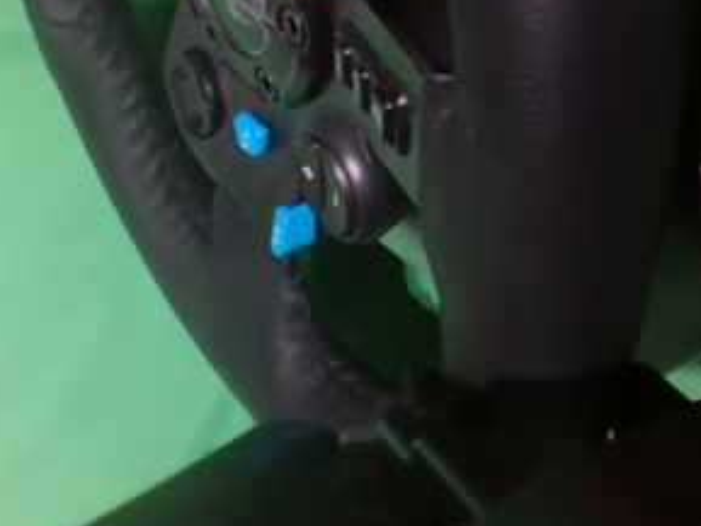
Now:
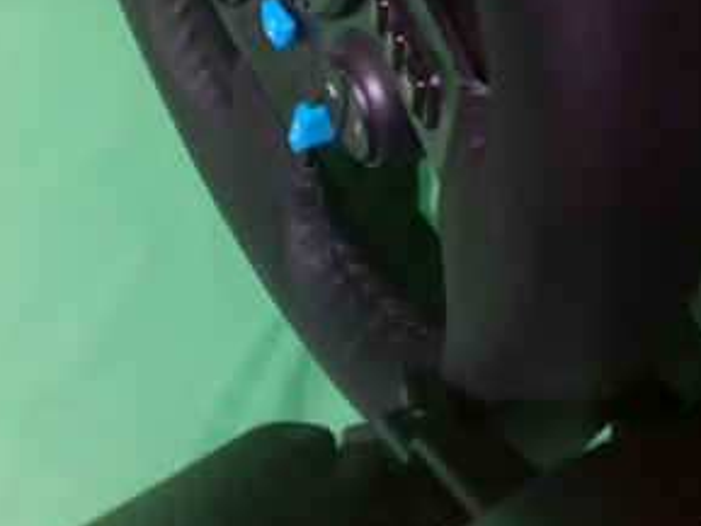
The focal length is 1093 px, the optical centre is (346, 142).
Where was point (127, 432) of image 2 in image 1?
[105, 492]
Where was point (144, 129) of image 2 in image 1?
[94, 204]
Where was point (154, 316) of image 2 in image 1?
[120, 380]
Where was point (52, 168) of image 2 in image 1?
[7, 248]
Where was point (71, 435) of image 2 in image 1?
[50, 500]
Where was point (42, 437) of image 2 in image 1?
[22, 505]
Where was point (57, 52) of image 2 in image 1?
[2, 136]
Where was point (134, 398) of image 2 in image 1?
[109, 459]
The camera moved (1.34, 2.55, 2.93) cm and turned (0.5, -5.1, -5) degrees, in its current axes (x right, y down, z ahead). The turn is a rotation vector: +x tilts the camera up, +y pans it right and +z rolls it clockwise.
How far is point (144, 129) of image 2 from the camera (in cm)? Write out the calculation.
In image 1: (94, 204)
Lens distortion: small
With the camera's turn undone = (94, 204) rotated by (-0.5, 5.1, 5) degrees = (190, 195)
Parallax in y = 195 - 129 = 66 px
Pixels from centre = 195 - 142 = 53 px
Depth = (focal length · move down - pixels from centre · move ahead) / parallax = (1093 · 2.55 - 53 · 2.93) / 66 = (2787.15 - 155.29) / 66 = 2631.86 / 66 = 39.9 cm
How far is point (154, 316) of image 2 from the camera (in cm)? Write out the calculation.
In image 1: (120, 380)
Lens distortion: small
With the camera's turn undone = (120, 380) rotated by (-0.5, 5.1, 5) degrees = (200, 370)
Parallax in y = 370 - 316 = 54 px
Pixels from centre = 370 - 142 = 228 px
Depth = (focal length · move down - pixels from centre · move ahead) / parallax = (1093 · 2.55 - 228 · 2.93) / 54 = (2787.15 - 668.04) / 54 = 2119.11 / 54 = 39.2 cm
